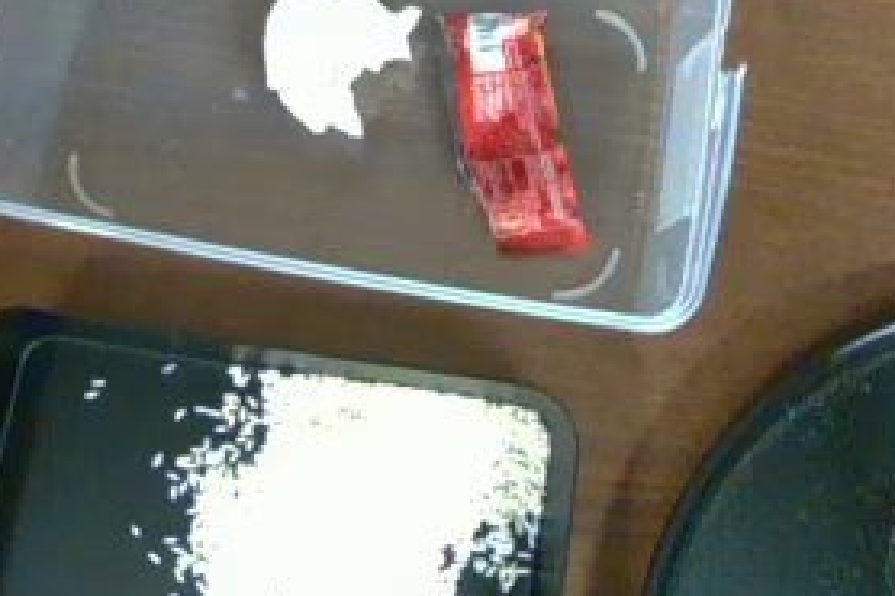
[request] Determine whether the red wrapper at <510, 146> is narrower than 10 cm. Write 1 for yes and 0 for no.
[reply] 1
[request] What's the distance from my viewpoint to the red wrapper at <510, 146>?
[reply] The camera is 49.9 cm from the red wrapper at <510, 146>.
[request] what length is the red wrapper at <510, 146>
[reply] About 11.8 cm, I think.
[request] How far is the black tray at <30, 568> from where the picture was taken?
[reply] It's roughly 47.0 cm from the lens.
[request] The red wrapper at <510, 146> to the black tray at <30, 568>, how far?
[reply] My estimate is 29.2 cm.
